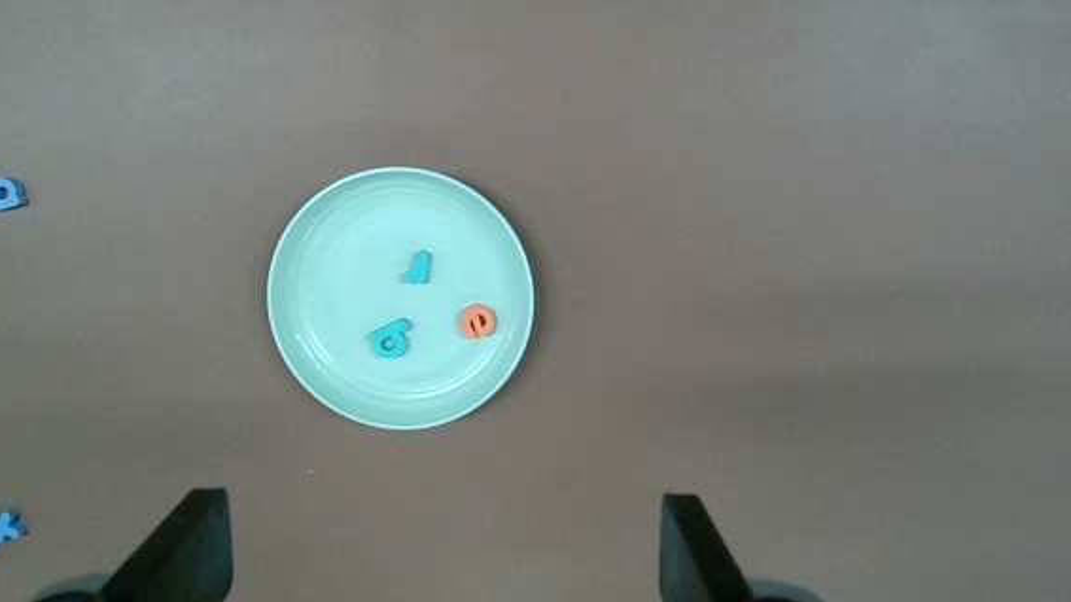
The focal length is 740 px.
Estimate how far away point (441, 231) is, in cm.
55.4
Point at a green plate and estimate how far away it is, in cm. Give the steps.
Pixel: (311, 334)
Edge pixels: (267, 298), (534, 298)
Span in pixels = 534 - 267 = 267 px
Physical span ≈ 20.0 cm
Depth = focal length · physical span / span in pixels = 740 · 20.0 / 267 = 55.4 cm
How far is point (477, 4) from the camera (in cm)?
53.7
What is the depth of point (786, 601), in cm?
10.7
